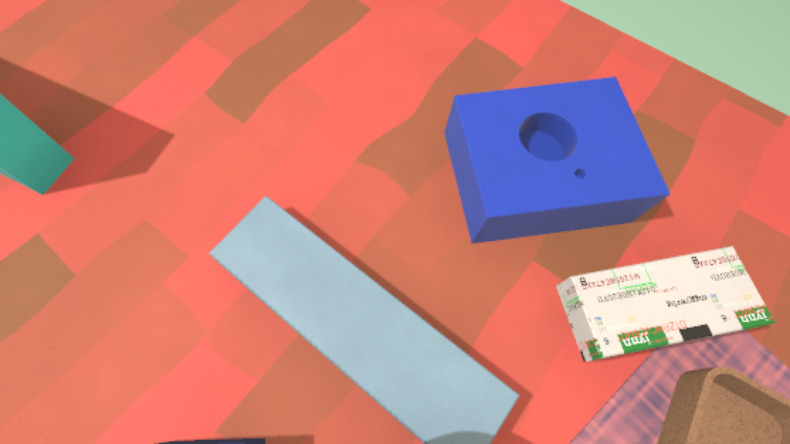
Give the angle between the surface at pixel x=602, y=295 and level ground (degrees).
0 deg
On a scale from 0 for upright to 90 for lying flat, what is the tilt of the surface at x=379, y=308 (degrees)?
90 deg
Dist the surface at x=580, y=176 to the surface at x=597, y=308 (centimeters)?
7cm
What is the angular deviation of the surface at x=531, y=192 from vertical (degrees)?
90 deg
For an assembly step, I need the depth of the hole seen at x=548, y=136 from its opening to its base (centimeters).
2cm
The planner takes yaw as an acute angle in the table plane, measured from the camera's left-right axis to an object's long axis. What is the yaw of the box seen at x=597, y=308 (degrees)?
12 deg
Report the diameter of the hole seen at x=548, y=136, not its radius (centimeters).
3cm
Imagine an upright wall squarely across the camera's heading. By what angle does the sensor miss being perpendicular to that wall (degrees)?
22 deg
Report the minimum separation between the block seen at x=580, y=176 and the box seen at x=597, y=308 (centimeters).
3cm
